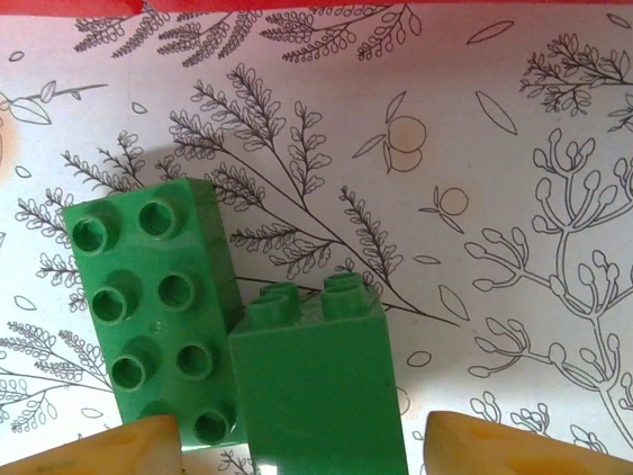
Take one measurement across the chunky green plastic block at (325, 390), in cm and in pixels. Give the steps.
Physical size ≈ 3.0 cm
Opposite edges: (242, 403), (394, 381)
Size in the image = √((394 − 242)² + (403 − 381)²) = 154 px
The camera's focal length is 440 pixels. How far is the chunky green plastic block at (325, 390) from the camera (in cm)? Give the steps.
Distance = focal length × physical size ÷ size in the image = 440 × 3.0 ÷ 154 = 8.6 cm
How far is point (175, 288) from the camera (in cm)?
9.9
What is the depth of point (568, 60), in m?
0.102
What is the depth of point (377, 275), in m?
0.114
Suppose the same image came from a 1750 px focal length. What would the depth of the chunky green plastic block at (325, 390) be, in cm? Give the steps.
Distance = focal length × physical size ÷ size in the image = 1750 × 3.0 ÷ 154 = 34.1 cm
